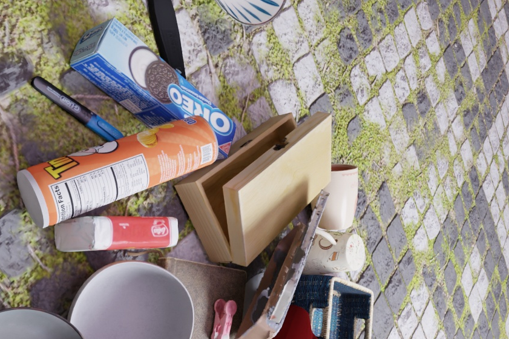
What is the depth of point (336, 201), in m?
0.93
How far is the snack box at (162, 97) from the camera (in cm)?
69.4
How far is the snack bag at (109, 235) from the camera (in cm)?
61.7
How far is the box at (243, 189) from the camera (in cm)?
80.1
